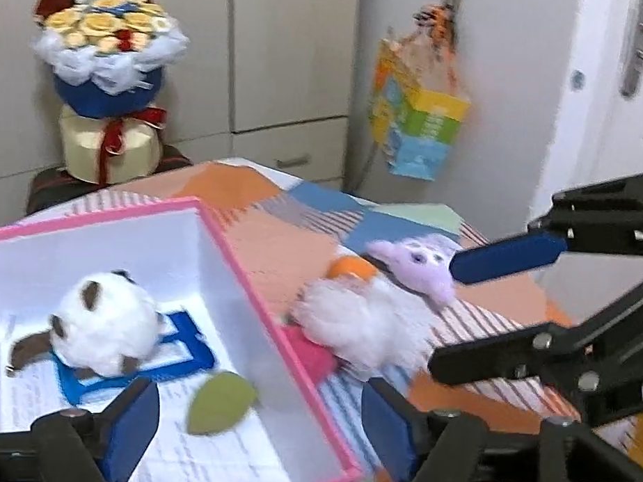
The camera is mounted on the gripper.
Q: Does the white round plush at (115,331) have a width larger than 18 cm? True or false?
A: false
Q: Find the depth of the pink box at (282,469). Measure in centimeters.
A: 34.1 cm
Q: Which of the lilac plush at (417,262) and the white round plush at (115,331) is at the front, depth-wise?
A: the white round plush
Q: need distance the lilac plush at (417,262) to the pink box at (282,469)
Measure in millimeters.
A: 264 mm
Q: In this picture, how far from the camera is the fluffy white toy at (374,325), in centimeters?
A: 39.6 cm
